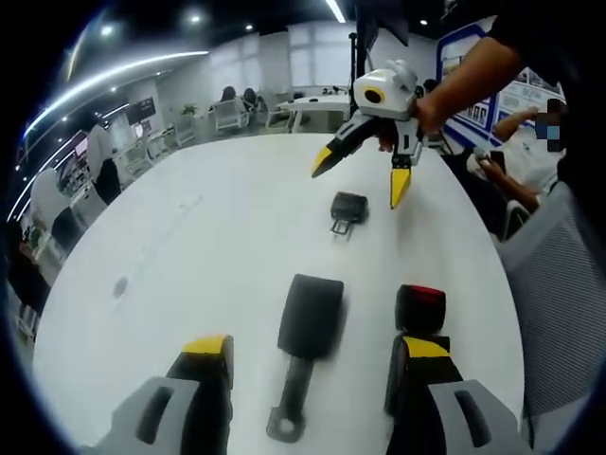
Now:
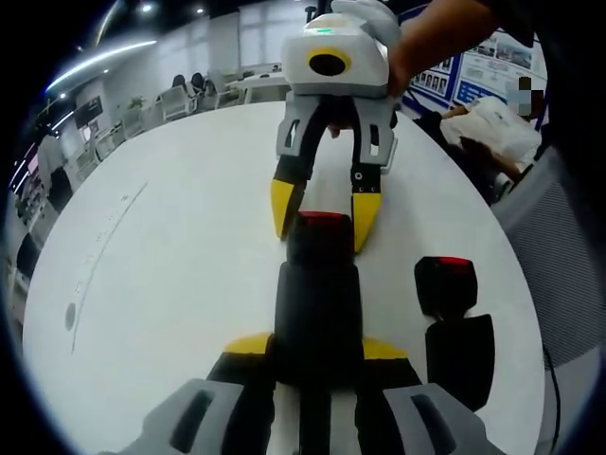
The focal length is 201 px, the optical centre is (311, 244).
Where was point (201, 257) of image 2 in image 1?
[242, 263]
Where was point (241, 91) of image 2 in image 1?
[292, 113]
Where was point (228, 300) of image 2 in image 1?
[256, 295]
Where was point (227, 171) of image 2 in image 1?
[270, 199]
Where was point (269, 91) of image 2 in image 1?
[318, 114]
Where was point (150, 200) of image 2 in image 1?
[205, 213]
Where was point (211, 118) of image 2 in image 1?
[261, 145]
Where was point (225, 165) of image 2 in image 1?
[269, 194]
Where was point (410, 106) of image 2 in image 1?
[453, 137]
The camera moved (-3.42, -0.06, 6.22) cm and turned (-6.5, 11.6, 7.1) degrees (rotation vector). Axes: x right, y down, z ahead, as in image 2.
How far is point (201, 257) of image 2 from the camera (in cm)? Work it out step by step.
Match in image 1: (242, 263)
Lens distortion: too large to triangulate
Depth ~ 16.1 cm
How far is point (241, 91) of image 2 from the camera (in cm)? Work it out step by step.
Match in image 1: (292, 113)
Lens distortion: too large to triangulate
Depth ~ 199.6 cm
